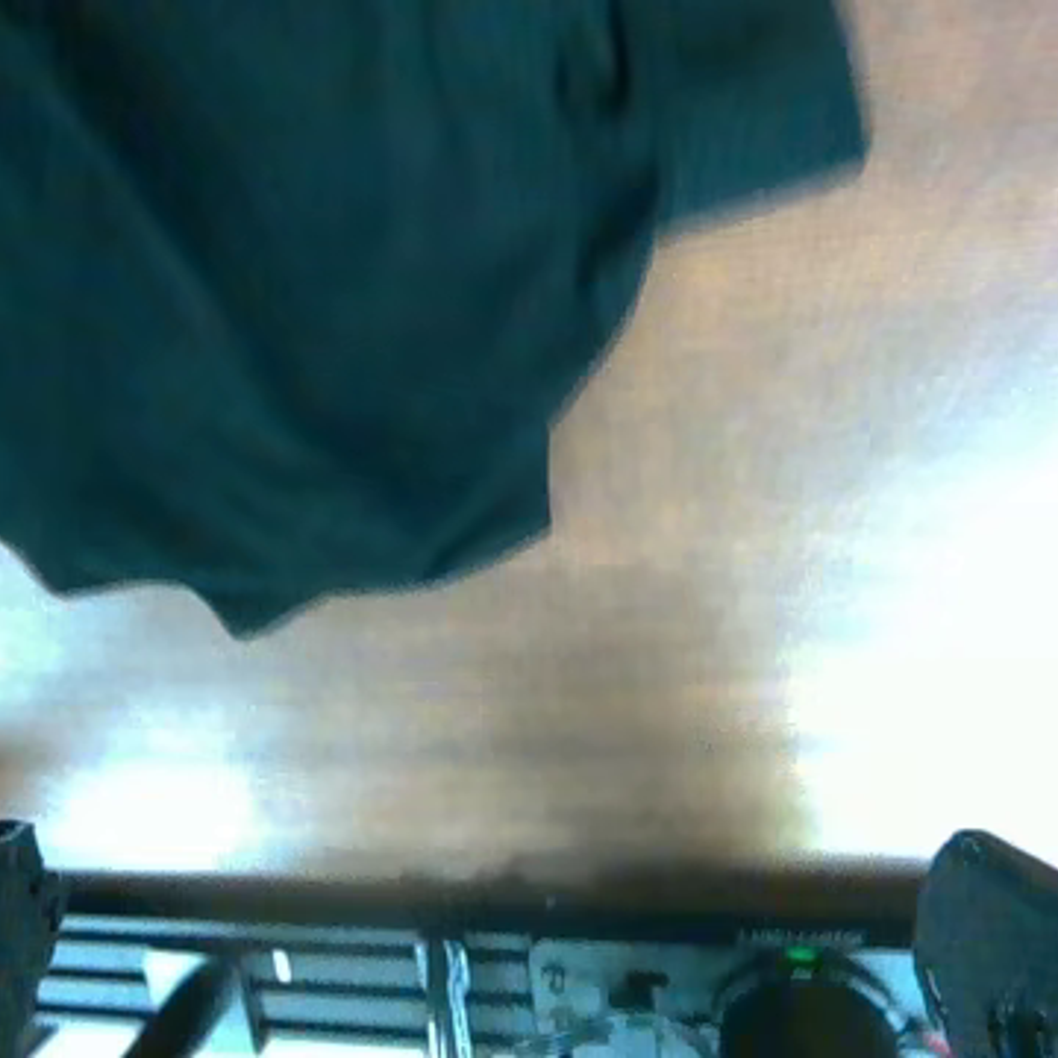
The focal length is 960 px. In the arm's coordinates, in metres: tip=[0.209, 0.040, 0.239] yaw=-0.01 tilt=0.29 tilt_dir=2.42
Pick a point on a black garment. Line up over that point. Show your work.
Black garment: at (177, 263)
Spot straight below the gripper: (649, 462)
Offset right in the image ≈ -0.167 m
Offset up in the image ≈ 0.066 m
Image right, in the arm's axes = (cos(yaw), sin(yaw)) = (cos(-0.01), sin(-0.01)) = (1.000, -0.010)
Image up, in the arm's axes = (-sin(yaw), cos(yaw)) = (0.010, 1.000)
Move = offset right · image right + offset up · image up = -0.167 · (1.000, -0.010) + 0.066 · (0.010, 1.000) = (-0.166, 0.068) m
Goal = tip + move = (0.209, 0.040) + (-0.166, 0.068) = (0.043, 0.108) m
Distance to move = √((-0.166)² + 0.068²) = 0.179 m
Already lined up (within 0.02 m)? 0.179 ≥ 0.02, so no
